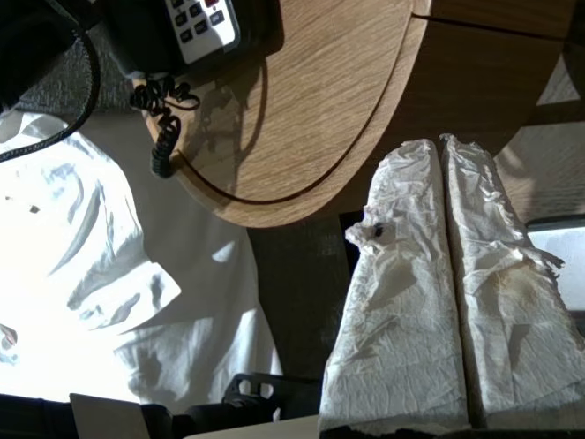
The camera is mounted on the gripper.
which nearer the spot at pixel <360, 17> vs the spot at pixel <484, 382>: spot at pixel <484, 382>
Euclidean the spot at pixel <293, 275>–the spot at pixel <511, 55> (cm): 70.8
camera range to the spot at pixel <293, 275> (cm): 101.6
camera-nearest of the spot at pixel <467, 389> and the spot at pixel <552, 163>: spot at pixel <467, 389>
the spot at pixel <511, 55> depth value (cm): 35.2
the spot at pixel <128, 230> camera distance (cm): 82.7
